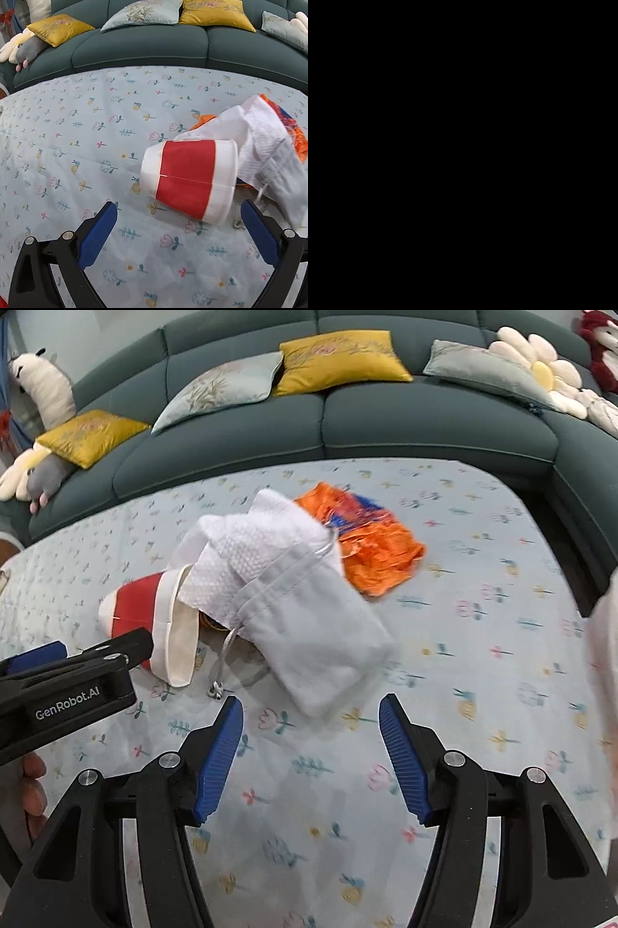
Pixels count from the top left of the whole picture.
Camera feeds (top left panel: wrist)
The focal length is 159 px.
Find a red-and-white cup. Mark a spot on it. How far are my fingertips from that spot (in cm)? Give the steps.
Where the fingertips would meet: at (177, 197), depth ≈ 13.1 cm
Red-and-white cup: at (190, 178), depth ≈ 14.0 cm
Forward = object depth - fingertip depth = 14.0 - 13.1 = 0.9 cm
Right of the fingertips ≈ 1.2 cm
Down from the fingertips ≈ -1.4 cm
Straight-line distance = sqrt(forward^2 + right^2 + down^2) = sqrt(0.9^2 + 1.2^2 + (-1.4)^2) = 2.1 cm
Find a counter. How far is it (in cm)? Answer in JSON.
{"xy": [48, 148], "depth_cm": 20.1}
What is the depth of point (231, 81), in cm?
29.1
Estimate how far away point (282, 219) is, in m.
0.16
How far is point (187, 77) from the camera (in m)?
0.29
